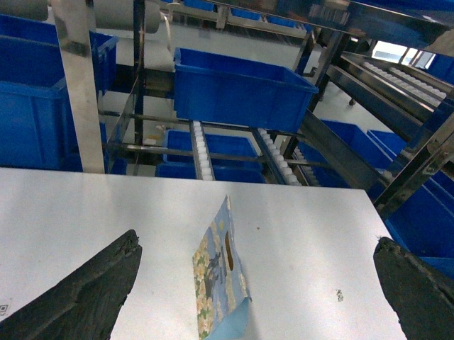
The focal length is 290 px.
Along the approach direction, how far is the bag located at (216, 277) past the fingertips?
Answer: 15.3 cm
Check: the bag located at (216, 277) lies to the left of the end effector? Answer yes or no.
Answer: yes
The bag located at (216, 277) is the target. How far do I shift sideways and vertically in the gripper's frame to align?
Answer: 2.8 cm to the left / 19.8 cm down
